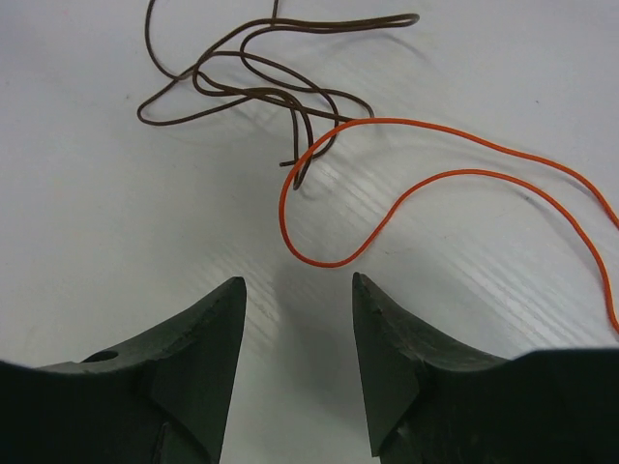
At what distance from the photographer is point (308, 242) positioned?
0.543 feet

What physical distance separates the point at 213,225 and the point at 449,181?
104 millimetres

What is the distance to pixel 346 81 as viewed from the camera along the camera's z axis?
0.164m

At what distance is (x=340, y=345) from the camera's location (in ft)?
0.529

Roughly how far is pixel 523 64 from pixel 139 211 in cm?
17.9

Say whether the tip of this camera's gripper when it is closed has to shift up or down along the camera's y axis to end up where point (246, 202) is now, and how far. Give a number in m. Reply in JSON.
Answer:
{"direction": "up", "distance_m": 0.034}

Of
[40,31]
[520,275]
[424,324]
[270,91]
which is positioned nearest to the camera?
[424,324]

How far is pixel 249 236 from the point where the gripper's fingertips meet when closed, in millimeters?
37

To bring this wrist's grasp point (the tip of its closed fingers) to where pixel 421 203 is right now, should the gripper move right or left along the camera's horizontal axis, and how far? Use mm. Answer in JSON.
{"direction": "right", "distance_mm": 50}

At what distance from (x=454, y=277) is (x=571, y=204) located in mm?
52

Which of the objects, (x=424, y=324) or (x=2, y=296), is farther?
(x=2, y=296)

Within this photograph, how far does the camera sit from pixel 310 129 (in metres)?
0.164

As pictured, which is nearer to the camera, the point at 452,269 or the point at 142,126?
the point at 452,269

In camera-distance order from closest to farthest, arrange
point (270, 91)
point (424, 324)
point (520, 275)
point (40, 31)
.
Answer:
point (424, 324) → point (520, 275) → point (270, 91) → point (40, 31)

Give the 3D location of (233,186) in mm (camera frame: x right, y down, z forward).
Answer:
(-35, -22, 174)

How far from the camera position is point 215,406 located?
3.99 inches

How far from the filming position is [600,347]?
0.141 metres

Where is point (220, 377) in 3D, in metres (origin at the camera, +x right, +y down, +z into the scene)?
(-0.026, 0.040, 0.107)

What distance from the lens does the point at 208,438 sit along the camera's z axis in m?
0.095

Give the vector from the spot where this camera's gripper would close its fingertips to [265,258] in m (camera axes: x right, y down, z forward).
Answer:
(-0.015, -0.009, 0.020)

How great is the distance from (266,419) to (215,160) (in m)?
0.118

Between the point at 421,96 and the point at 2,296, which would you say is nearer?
the point at 421,96

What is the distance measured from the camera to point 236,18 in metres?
0.176

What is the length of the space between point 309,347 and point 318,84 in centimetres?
11.4

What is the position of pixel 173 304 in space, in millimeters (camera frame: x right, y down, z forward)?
(-65, 33, 178)

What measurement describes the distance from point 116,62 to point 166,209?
3.15 inches

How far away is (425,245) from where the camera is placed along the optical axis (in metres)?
0.155
